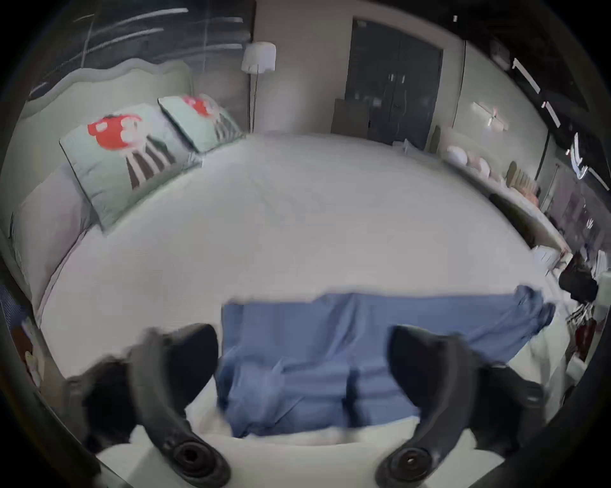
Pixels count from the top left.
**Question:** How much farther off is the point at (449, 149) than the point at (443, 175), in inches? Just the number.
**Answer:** 46.5

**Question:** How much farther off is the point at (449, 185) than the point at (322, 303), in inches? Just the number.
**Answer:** 18.3

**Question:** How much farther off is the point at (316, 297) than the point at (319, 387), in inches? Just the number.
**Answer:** 2.9

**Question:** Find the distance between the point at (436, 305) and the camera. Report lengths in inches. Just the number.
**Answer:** 8.0

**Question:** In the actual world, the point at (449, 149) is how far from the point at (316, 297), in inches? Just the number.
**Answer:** 128.0

